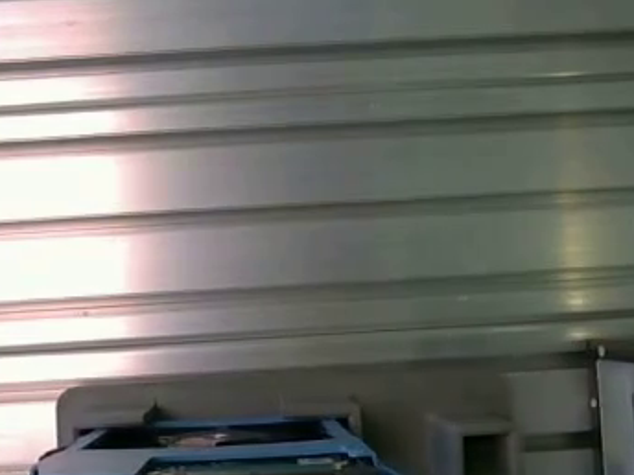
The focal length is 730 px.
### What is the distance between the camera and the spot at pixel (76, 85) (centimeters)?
Around 36.0 cm.

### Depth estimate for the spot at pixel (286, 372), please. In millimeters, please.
Maybe 352 mm.

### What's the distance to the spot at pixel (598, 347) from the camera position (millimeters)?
That's 356 mm.

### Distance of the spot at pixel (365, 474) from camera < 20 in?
Yes

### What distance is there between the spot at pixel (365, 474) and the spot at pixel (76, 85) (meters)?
They're about 0.250 m apart.

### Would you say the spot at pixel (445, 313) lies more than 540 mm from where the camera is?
No

